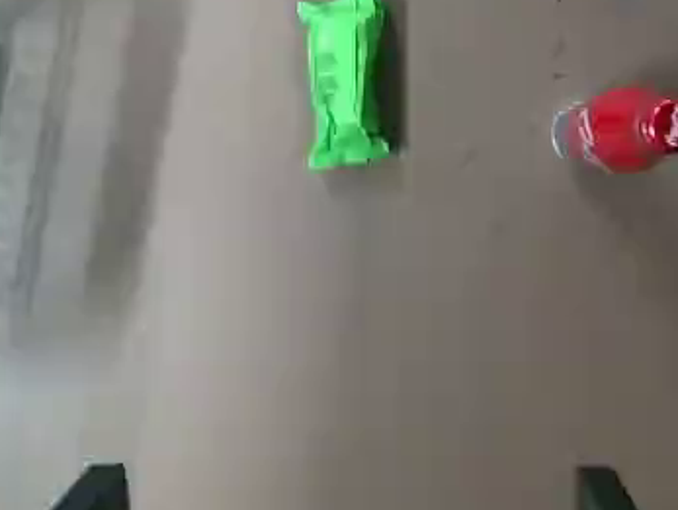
How much distance separates the camera from the spot at 184,464? A rough figure will do. Spell it out. sixty centimetres
How far is the spot at 372,491 from me, looking through this camera? A rough figure will do. Spell it out. fifty-nine centimetres
how far is it the spot at 372,491 to the spot at 67,321
A rough figure will do. Spell it out. twenty-six centimetres
dist the spot at 57,212 to the spot at 69,354? A rough figure will do. Spell it out. eleven centimetres
I want to know how far the spot at 69,354 is from the camera. A rough figure will do. Spell it out. sixty centimetres
Quick check: how far is the spot at 165,126 from the spot at 167,489? A rough figure will do. Spell it out. twenty-eight centimetres
